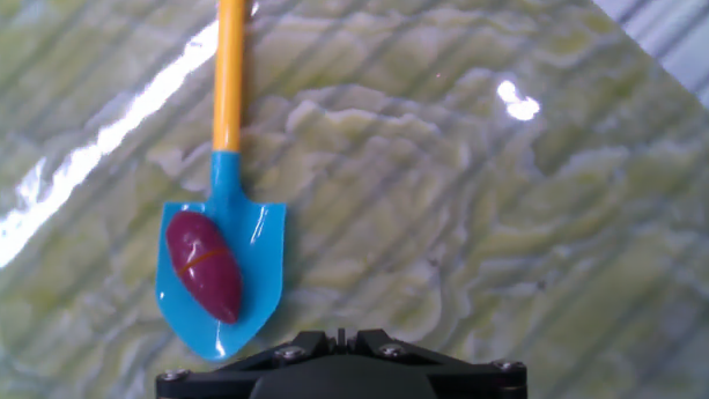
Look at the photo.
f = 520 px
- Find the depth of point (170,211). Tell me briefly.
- 0.411 m.
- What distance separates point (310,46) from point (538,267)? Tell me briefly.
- It comes to 0.249 m.
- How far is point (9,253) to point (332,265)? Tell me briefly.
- My estimate is 0.260 m.
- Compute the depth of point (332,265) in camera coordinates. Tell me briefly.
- About 0.409 m from the camera.
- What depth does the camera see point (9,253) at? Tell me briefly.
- Estimated at 0.421 m.
